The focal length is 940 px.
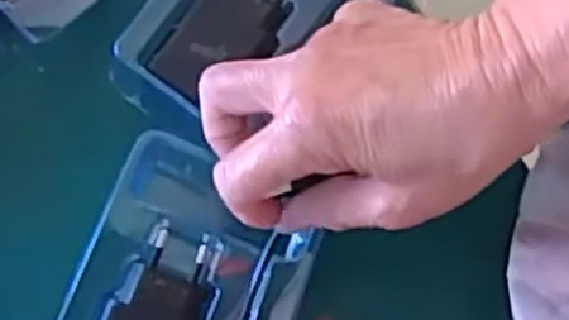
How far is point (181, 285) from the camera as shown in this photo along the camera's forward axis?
38.9 centimetres

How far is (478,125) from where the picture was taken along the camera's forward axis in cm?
31.9

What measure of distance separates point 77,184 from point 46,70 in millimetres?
56

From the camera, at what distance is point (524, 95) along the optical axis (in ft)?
1.04

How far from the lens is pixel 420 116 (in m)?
0.32

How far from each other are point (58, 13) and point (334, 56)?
14.6cm

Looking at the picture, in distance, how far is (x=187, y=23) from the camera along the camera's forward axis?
0.41 m

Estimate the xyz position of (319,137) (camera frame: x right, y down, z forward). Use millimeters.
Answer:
(12, -8, 322)

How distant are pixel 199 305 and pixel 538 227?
5.49 inches

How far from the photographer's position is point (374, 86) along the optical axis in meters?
0.32

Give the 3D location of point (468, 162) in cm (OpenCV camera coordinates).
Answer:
(6.2, 0.1, 32.4)

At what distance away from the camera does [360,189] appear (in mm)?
345

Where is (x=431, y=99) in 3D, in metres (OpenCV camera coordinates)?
(0.049, -0.020, 0.319)

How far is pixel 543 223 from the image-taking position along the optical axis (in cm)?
38.5

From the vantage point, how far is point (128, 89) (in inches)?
16.90
